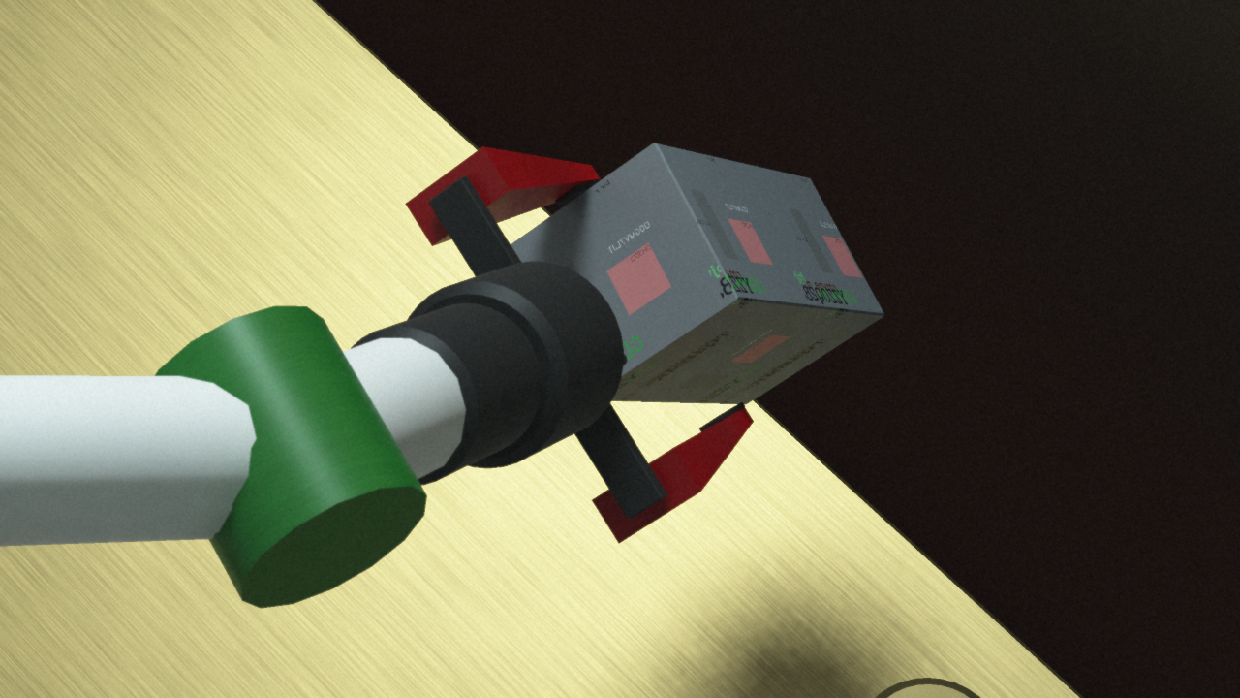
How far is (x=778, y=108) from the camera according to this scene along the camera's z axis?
149.1 centimetres

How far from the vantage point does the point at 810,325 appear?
0.967m

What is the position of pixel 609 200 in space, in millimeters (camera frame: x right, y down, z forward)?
(-4, -55, 912)

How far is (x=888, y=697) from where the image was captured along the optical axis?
41.01 inches

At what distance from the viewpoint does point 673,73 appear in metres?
1.588

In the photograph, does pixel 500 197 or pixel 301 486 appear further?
pixel 500 197

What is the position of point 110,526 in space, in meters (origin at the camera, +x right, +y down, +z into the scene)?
(-0.128, 0.045, 0.619)

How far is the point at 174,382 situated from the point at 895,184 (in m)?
0.853

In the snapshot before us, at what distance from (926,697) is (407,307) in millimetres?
363

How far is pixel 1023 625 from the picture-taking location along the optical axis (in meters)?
1.861

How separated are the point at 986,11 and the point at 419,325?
54.4 cm

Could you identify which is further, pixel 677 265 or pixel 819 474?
pixel 819 474

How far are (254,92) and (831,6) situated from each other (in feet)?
1.025

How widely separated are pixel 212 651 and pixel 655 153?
420 millimetres

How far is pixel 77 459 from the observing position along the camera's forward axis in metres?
0.606

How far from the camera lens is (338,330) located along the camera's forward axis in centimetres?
125.5

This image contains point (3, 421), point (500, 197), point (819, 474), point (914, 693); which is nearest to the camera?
point (3, 421)

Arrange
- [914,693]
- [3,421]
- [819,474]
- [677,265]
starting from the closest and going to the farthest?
[3,421] → [677,265] → [914,693] → [819,474]

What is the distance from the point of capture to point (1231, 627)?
1.528m

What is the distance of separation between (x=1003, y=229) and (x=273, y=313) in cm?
77.5

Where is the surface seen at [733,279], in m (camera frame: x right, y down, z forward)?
(0.041, -0.025, 0.892)

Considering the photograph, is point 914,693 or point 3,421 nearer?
point 3,421

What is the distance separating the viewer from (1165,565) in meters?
1.539
